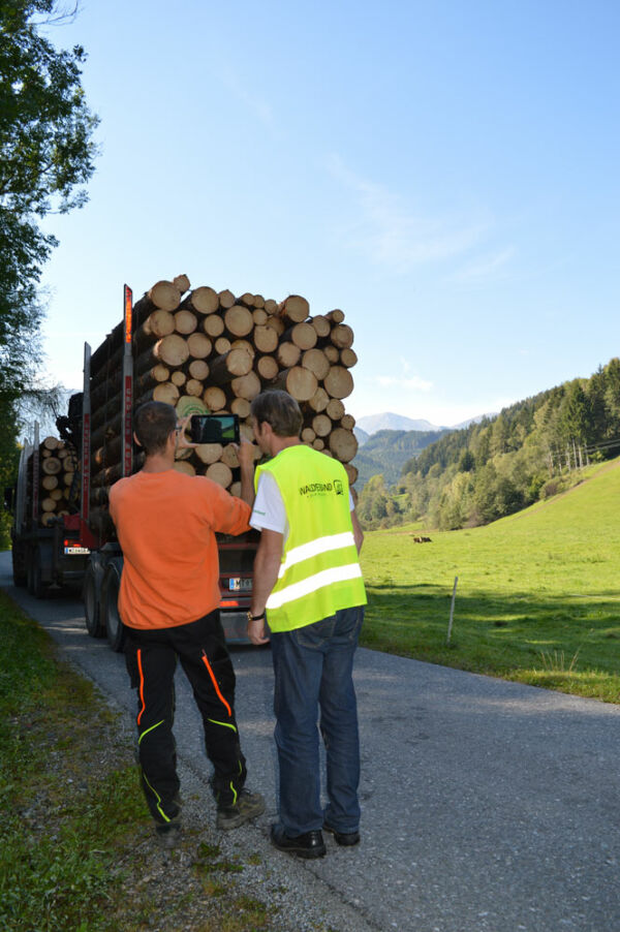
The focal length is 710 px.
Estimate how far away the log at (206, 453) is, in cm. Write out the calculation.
Edge pixels: (194, 453), (222, 453)
Physical span ≈ 31.1 cm
Span in pixels = 222 - 194 = 28 px
Depth = focal length * physical span / span in pixels = 710 * 31.1 / 28 = 788.6 cm
